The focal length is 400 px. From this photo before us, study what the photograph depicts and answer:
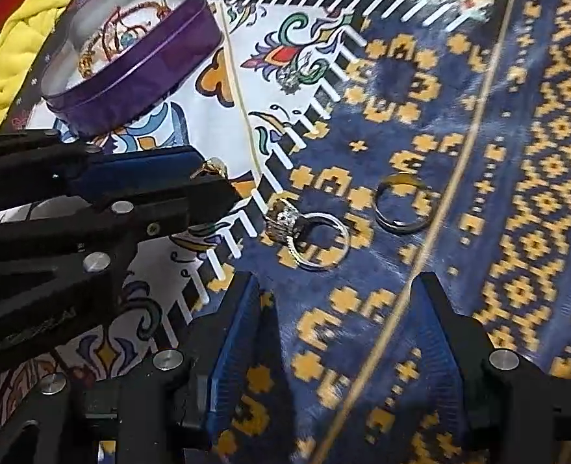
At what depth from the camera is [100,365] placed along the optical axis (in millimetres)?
131

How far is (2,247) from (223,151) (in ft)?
0.323

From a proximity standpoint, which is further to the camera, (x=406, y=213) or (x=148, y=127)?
(x=148, y=127)

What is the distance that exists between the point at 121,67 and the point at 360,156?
117 millimetres

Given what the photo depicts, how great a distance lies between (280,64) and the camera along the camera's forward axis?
17.8cm

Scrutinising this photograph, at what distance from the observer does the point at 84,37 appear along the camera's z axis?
20.1 centimetres

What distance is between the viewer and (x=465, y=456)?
0.325ft

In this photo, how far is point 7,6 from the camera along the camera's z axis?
825 millimetres

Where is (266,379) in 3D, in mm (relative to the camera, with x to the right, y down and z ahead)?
(-7, 47, 121)

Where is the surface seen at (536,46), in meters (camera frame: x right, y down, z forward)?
(0.104, -0.075, 0.130)

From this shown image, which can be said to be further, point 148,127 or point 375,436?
point 148,127

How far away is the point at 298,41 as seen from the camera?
181 millimetres

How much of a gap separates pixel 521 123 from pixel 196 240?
135 millimetres

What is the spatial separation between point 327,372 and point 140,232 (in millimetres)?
72

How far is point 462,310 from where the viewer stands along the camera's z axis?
0.116 metres

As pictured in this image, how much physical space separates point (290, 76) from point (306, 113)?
0.025 metres

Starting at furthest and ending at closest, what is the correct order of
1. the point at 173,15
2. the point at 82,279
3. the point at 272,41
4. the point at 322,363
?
the point at 272,41 > the point at 173,15 > the point at 322,363 > the point at 82,279

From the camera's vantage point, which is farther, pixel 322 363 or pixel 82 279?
pixel 322 363

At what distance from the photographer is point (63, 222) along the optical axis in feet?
0.346

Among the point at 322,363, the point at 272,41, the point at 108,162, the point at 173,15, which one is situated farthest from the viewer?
the point at 272,41

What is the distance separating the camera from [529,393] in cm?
6.5

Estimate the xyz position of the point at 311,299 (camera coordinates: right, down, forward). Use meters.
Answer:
(0.008, 0.022, 0.129)

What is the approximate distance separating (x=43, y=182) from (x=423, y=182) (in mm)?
144
